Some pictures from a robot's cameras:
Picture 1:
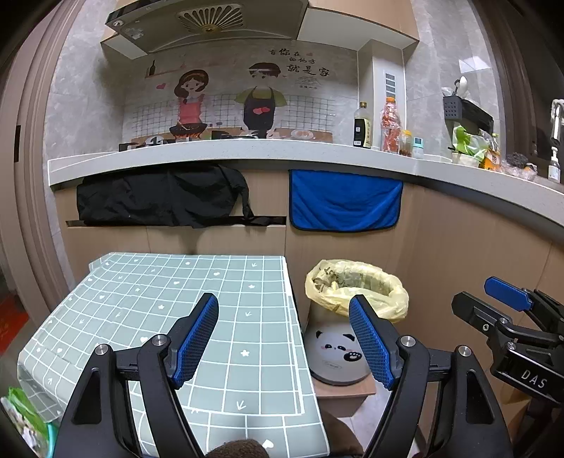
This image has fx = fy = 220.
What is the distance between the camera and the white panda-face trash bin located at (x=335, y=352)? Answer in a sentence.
Along the camera's viewing axis, the white panda-face trash bin located at (x=335, y=352) is 465 millimeters out.
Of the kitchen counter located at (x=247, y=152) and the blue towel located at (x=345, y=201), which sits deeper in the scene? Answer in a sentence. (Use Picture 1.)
Measured from the camera, the farther of the kitchen counter located at (x=247, y=152) and the blue towel located at (x=345, y=201) is the blue towel.
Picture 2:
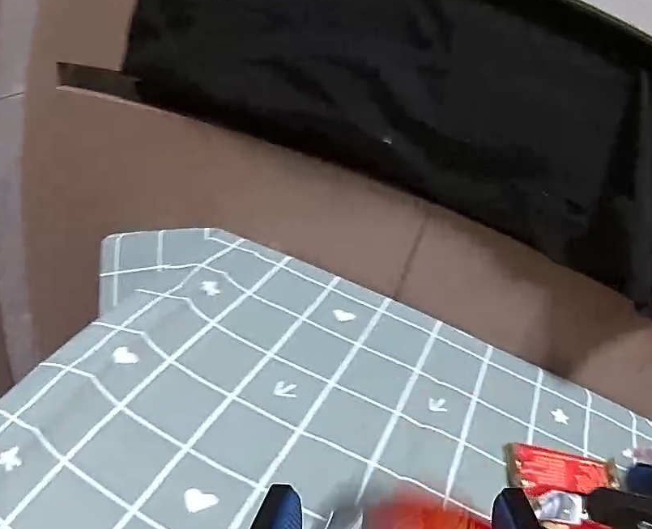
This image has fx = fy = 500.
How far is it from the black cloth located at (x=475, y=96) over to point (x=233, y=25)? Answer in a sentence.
In the real scene, the black cloth located at (x=475, y=96) and point (x=233, y=25) are separated by 207 millimeters, point to point.
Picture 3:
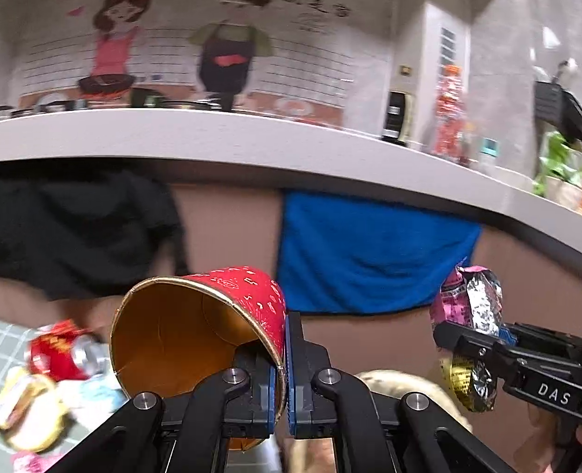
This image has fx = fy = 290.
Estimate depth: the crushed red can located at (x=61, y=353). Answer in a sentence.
The camera is separated from the crushed red can located at (x=61, y=353) by 259 millimeters.
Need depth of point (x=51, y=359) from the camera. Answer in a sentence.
Point (x=51, y=359) appears at a camera distance of 243 millimeters.
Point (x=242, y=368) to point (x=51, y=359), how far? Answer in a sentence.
The real-world distance between point (x=242, y=368) and point (x=51, y=359) is approximately 354 millimeters.
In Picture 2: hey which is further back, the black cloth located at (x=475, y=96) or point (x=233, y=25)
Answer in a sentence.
Between point (x=233, y=25) and the black cloth located at (x=475, y=96), the one that lies farther from the camera is point (x=233, y=25).
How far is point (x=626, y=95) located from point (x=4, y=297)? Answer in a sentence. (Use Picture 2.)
From point (x=626, y=95) to point (x=4, y=297) it is 736 millimeters.
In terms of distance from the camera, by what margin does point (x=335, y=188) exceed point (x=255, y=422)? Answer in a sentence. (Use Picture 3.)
The camera's distance to point (x=335, y=188) is greater than its distance to point (x=255, y=422) by 290 millimeters.
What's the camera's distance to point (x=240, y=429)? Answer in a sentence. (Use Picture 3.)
Along the camera's viewing axis, point (x=240, y=429) is 63 millimeters out.
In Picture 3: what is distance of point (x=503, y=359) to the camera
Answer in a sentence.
Along the camera's viewing axis, point (x=503, y=359) is 116 millimeters out.
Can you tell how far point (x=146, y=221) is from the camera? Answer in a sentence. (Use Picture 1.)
From the lens, point (x=146, y=221) is about 571 millimeters away.
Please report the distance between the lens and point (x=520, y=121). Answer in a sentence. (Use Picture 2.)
Point (x=520, y=121) appears at a camera distance of 320 millimeters.
